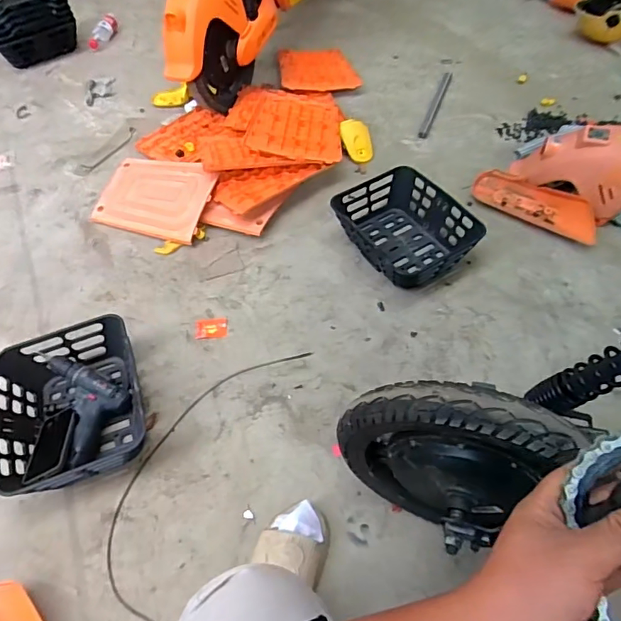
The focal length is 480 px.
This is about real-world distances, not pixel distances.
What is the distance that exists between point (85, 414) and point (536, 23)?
1.803 meters

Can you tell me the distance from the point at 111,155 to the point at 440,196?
987mm

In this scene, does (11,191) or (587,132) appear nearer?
(587,132)

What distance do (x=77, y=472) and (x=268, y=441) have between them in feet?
1.128

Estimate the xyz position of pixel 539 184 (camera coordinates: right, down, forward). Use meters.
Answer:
(0.558, -0.306, 1.156)

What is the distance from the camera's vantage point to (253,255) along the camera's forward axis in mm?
1205

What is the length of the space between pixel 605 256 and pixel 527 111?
54.9cm

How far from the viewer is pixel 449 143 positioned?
1.334m

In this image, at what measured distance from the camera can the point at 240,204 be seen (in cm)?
120.8

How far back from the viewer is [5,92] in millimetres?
1652

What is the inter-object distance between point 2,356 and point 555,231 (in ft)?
4.058

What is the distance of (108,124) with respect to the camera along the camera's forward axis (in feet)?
4.998

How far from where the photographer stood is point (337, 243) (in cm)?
120.9

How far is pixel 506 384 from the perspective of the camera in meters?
0.970

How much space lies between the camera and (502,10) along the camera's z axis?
1675 millimetres

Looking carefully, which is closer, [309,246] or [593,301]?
[593,301]

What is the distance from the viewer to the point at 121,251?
1.224m

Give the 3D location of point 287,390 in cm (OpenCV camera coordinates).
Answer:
(-5.0, 17.0, 101.0)

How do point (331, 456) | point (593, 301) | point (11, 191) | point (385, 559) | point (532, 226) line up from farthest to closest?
1. point (11, 191)
2. point (532, 226)
3. point (593, 301)
4. point (331, 456)
5. point (385, 559)

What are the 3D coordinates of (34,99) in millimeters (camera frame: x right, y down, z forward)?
(-944, -721, 1619)

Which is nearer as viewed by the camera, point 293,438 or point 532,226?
point 293,438

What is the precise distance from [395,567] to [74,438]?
622 mm

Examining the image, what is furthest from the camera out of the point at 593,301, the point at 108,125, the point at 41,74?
the point at 41,74
